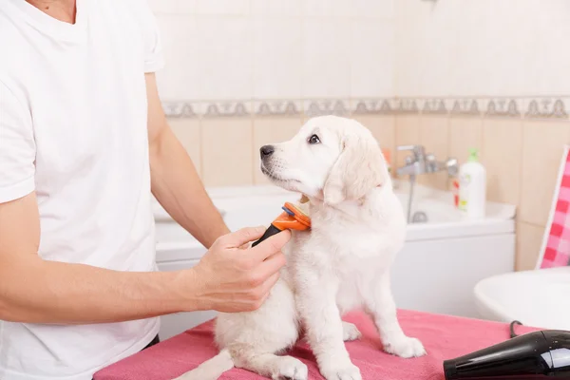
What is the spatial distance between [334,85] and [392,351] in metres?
1.97

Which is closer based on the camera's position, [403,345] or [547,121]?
[403,345]

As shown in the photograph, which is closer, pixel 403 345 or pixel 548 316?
pixel 403 345

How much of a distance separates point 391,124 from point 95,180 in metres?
2.13

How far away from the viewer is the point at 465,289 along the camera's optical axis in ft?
6.98

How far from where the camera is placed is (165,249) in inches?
73.8

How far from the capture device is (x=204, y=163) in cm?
276

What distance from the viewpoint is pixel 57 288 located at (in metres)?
0.90

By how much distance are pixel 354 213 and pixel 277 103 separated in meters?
1.81

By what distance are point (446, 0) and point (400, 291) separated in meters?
1.18

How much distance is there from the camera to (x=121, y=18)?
1.15 m

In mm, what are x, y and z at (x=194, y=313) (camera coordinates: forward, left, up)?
(1927, 282, -386)

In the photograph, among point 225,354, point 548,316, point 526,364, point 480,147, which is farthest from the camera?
point 480,147

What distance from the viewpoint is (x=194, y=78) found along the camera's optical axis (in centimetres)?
270

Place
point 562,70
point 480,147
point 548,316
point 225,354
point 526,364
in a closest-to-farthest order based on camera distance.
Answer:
point 526,364
point 225,354
point 548,316
point 562,70
point 480,147

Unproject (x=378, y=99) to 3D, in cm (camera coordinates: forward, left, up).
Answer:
(296, -45, 43)

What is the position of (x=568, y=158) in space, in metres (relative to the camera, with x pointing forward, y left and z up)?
(1.79, -0.82, 0.09)

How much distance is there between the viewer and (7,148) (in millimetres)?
893

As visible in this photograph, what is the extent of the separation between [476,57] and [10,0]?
174cm

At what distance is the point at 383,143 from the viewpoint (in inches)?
118

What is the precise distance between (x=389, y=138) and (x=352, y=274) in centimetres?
201

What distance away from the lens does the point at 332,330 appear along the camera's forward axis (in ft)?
3.34
